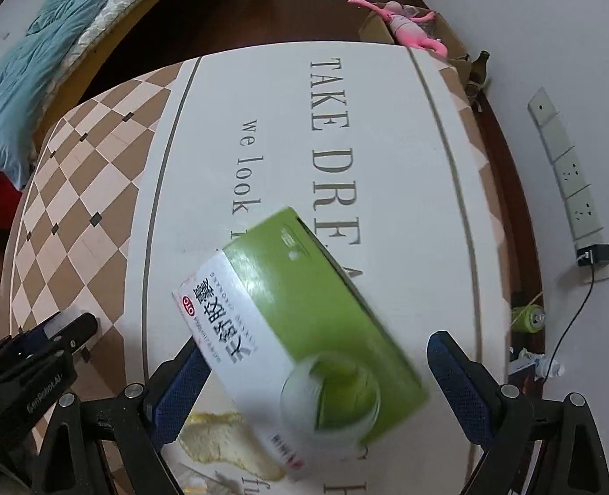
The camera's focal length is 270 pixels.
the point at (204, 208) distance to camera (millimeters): 181
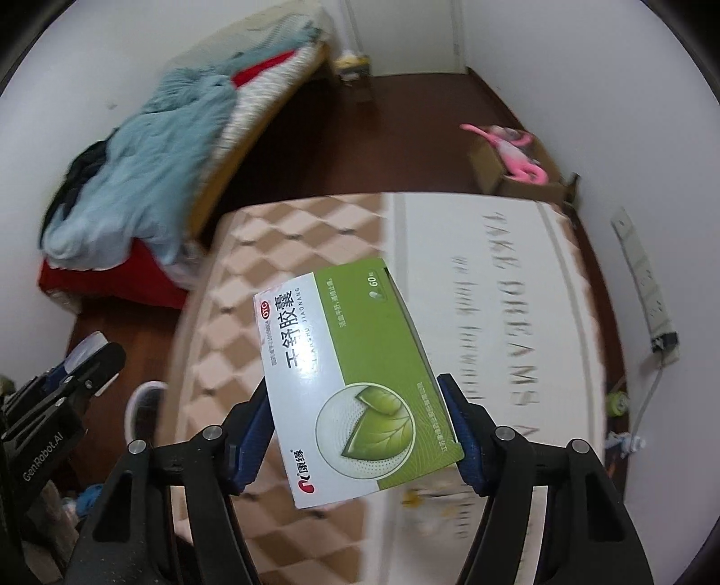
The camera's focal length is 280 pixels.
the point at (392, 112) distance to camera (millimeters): 1355
